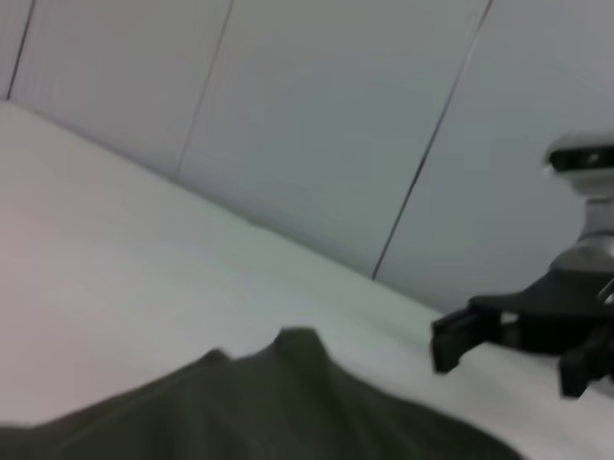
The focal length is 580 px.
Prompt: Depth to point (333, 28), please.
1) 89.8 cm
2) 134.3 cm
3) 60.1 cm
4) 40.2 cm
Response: 1

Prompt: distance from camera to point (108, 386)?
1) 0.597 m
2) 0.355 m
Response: 2

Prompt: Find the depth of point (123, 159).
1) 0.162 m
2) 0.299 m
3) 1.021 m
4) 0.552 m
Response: 3

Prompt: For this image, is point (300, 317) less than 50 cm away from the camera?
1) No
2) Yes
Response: 1

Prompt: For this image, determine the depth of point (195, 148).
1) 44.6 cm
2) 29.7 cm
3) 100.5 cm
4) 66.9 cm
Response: 3

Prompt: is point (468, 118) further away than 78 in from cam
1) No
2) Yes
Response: 1

